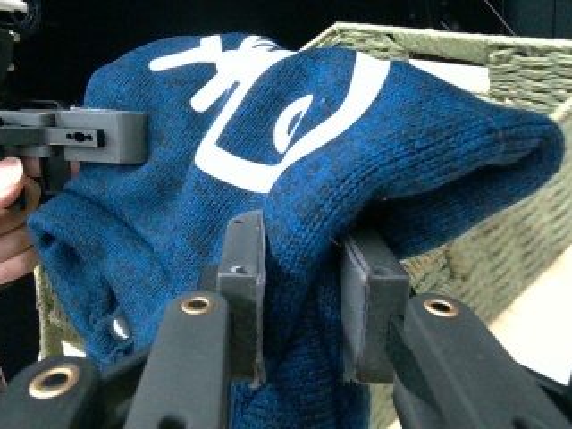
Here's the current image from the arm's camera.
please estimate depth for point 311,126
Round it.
10 cm.
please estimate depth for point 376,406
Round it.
23 cm.
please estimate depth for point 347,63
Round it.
12 cm.
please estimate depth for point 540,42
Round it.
26 cm.
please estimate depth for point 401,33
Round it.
35 cm.
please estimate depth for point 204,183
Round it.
14 cm.
